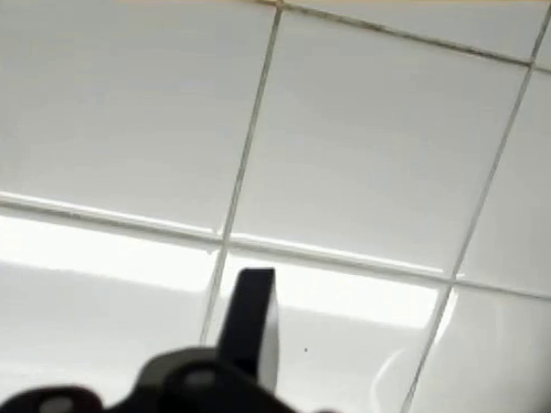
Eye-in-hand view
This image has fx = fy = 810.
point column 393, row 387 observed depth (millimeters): 413
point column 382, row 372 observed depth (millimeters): 409
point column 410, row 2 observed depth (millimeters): 325
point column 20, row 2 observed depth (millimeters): 323
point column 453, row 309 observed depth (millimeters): 393
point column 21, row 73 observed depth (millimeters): 336
